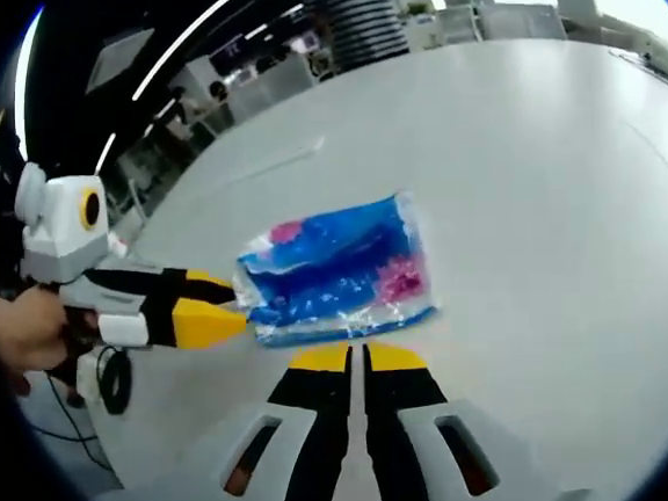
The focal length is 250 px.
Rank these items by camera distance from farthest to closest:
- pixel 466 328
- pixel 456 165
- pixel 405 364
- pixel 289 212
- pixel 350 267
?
pixel 289 212, pixel 456 165, pixel 350 267, pixel 466 328, pixel 405 364

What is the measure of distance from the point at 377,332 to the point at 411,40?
3.226 metres

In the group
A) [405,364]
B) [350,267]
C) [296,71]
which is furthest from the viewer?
[296,71]

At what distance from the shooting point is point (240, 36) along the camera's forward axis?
2156mm

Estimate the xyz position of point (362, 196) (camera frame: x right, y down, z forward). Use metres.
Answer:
(0.026, -0.049, 0.221)

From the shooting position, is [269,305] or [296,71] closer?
[269,305]

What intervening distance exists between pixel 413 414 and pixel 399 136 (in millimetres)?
281

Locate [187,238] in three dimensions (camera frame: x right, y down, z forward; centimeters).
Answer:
(-25.3, -1.6, 36.8)

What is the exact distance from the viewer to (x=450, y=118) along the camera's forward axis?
241mm

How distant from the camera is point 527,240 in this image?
4.79 inches

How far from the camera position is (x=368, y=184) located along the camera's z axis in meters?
0.229

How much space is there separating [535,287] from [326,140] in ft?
1.076

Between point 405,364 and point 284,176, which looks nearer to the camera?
point 405,364

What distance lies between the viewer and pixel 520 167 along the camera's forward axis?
0.154 metres

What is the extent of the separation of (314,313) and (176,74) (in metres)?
5.038

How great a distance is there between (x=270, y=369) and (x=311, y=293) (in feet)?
0.203

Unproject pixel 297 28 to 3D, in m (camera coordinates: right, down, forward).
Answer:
(-0.553, -2.839, 2.178)

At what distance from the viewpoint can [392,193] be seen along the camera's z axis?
0.675 ft

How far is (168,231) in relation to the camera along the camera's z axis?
1.503 feet

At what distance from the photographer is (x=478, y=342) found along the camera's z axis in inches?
4.19

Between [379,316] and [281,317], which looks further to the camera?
[281,317]

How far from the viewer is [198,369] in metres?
0.178

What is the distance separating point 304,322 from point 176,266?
0.276 meters
